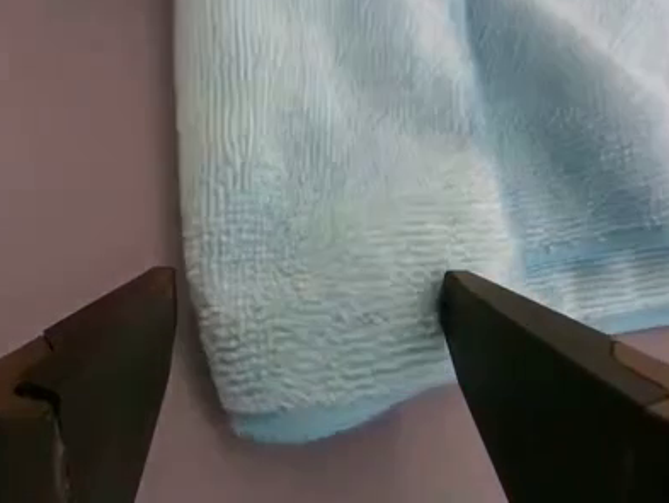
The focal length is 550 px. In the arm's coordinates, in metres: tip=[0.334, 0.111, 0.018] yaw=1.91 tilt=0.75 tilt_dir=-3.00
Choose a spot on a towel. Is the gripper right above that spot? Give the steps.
Towel: pixel (486, 65)
Going straight down, the gripper lands at: (300, 298)
Offset right in the picture: about 0.054 m
Offset up in the picture: about 0.065 m
Picture right, in the arm's axes = (cos(yaw), sin(yaw)) = (cos(1.91), sin(1.91)) = (-0.333, 0.943)
Picture up, in the arm's axes = (-sin(yaw), cos(yaw)) = (-0.943, -0.333)
Move = offset right * picture right + offset up * picture up = 0.054 * (-0.333, 0.943) + 0.065 * (-0.943, -0.333) = (-0.079, 0.029) m
Goal = tip + move = (0.334, 0.111) + (-0.079, 0.029) = (0.255, 0.140) m
Distance to move = sqrt((-0.079)^2 + 0.029^2) = 0.084 m
Lined up (within 0.02 m)? 0.084 >= 0.02, so no
